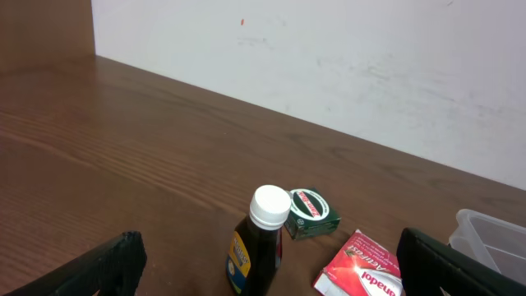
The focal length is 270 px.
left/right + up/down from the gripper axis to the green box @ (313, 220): 0.06 metres right, 0.14 metres down
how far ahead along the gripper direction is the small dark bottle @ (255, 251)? 0.08 metres
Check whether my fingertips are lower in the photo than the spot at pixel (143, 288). no
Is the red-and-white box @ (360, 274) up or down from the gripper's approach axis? down
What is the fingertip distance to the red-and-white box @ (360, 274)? 0.20 metres
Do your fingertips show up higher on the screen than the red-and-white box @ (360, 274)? yes
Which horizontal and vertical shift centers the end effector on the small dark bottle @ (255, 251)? 0.01 metres left, 0.09 metres down
